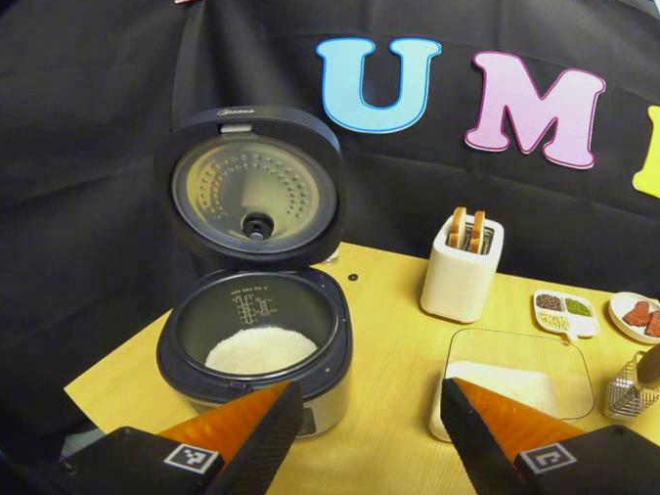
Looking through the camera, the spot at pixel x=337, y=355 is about 30.7 cm away.
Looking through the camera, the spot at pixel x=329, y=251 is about 43.9 cm away.
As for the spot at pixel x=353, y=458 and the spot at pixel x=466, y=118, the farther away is the spot at pixel x=466, y=118.
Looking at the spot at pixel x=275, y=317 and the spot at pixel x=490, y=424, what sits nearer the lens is the spot at pixel x=490, y=424.
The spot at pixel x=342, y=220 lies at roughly 39.2 cm from the camera.
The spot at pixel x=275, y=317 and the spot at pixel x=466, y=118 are 67.4 cm apart.
